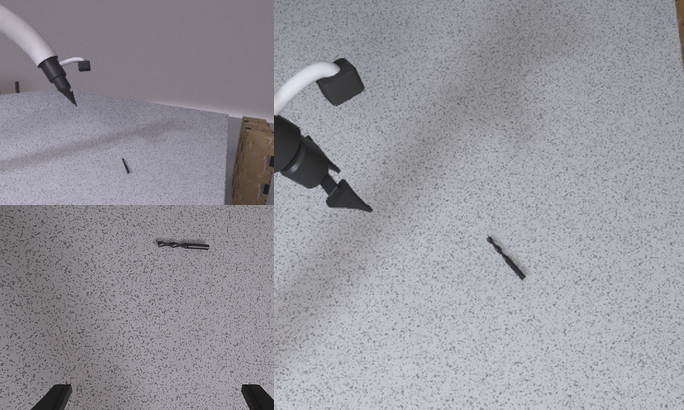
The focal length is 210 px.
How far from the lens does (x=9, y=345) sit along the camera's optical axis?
0.717 ft

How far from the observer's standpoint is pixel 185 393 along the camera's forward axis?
0.251 m

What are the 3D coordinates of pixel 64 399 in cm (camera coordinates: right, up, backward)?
(-2.9, -3.7, -8.9)

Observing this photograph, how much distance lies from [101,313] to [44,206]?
0.434 ft

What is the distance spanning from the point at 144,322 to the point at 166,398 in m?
0.092

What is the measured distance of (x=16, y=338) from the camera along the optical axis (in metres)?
0.221

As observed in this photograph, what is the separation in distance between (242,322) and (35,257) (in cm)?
26.3

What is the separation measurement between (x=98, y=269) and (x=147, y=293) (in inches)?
2.47

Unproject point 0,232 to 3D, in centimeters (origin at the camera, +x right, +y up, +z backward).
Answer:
(-13.8, 7.7, -22.8)

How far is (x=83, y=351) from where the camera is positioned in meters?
0.232

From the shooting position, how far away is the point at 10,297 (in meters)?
0.223

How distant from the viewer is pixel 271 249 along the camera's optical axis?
302mm

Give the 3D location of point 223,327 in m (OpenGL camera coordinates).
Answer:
(0.112, -0.027, -0.271)

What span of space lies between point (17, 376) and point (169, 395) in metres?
0.160

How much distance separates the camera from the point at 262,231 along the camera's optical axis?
11.88 inches

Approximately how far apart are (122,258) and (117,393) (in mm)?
153

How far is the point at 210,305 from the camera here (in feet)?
0.887

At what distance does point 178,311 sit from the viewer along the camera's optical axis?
10.23 inches
